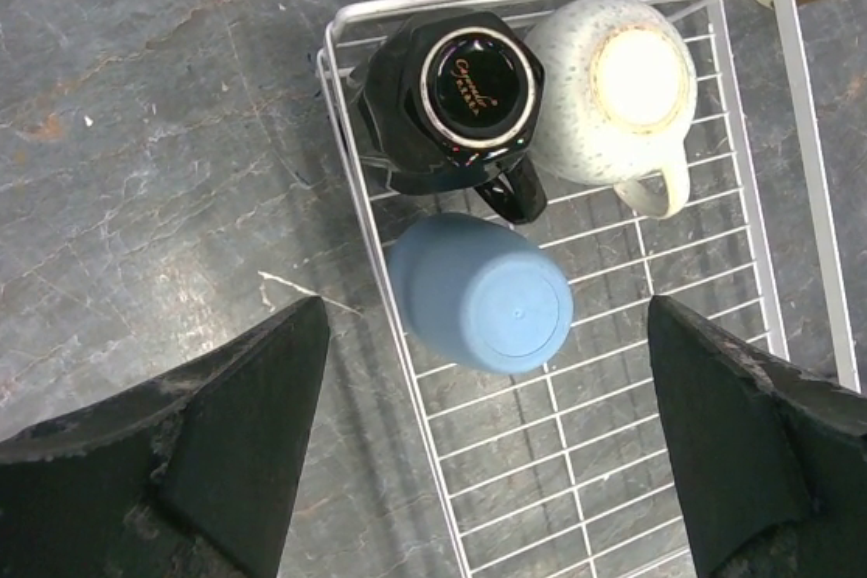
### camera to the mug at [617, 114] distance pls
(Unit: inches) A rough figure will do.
11

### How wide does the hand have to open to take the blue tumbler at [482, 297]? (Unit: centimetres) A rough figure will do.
6

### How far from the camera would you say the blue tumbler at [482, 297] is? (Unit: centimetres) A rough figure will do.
25

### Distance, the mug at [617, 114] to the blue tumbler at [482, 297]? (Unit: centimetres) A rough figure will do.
11

